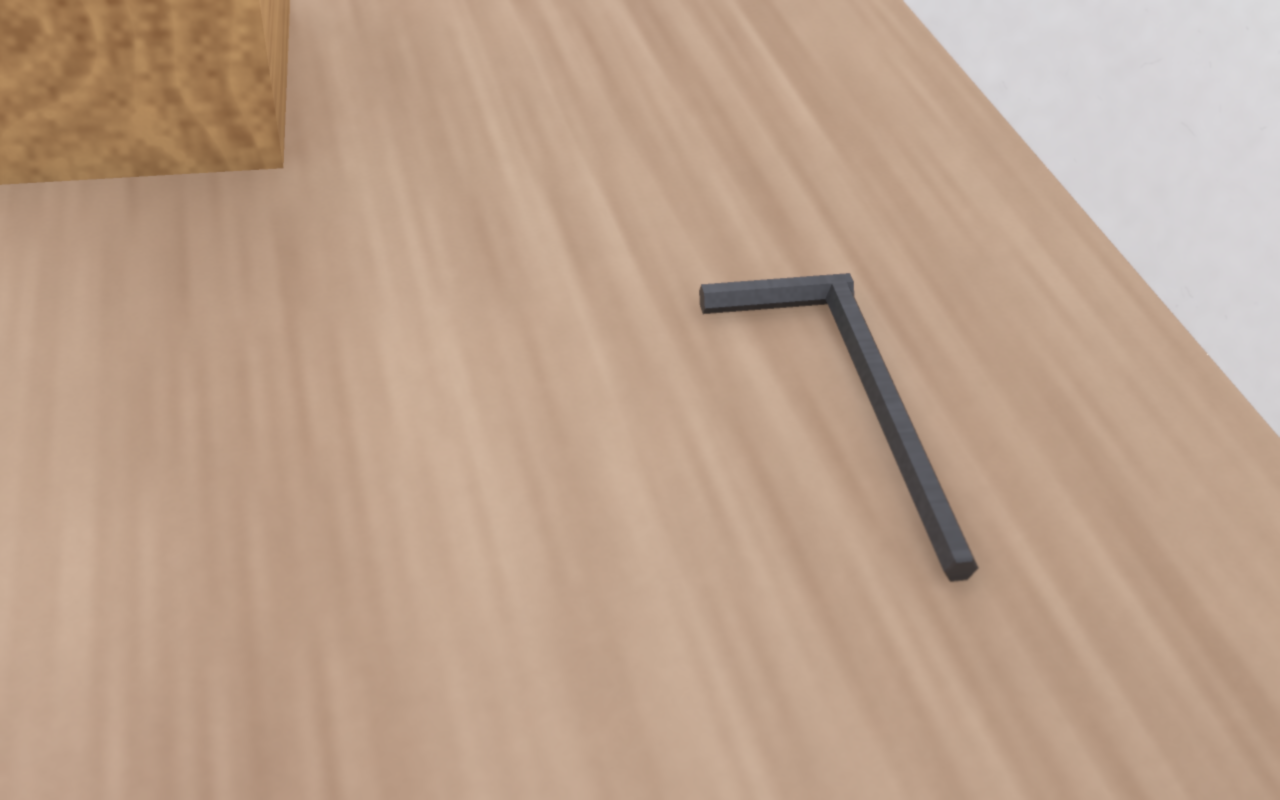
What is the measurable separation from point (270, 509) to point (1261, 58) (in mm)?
339

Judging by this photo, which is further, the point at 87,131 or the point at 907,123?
the point at 907,123

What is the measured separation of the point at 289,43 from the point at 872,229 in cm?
12.7

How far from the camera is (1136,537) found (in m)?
0.20

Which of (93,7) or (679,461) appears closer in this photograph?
(679,461)

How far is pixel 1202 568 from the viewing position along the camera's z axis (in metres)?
0.20

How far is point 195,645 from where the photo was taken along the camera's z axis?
0.18 m

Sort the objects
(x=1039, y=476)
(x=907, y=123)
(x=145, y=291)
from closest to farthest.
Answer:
(x=1039, y=476)
(x=145, y=291)
(x=907, y=123)

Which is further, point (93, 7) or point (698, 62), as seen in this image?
point (698, 62)

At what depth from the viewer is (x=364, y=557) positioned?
197 mm

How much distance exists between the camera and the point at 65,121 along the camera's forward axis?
0.26 metres

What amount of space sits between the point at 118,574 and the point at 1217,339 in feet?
1.22

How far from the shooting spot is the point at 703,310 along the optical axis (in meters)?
0.24

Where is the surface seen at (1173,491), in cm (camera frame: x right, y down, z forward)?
(7.4, 1.3, 21.1)

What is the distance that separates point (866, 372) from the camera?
22.4 centimetres

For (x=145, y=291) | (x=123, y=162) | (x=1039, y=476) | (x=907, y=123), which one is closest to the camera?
(x=1039, y=476)

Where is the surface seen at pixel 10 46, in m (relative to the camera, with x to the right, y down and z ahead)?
(-0.102, -0.057, 0.247)

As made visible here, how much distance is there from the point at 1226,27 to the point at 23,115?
339mm

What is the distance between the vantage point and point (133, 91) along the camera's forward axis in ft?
0.84

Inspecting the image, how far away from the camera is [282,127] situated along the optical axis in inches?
10.78

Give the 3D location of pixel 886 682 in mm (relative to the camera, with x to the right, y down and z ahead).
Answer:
(30, 34, 184)

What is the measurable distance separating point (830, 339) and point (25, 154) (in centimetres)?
14.0
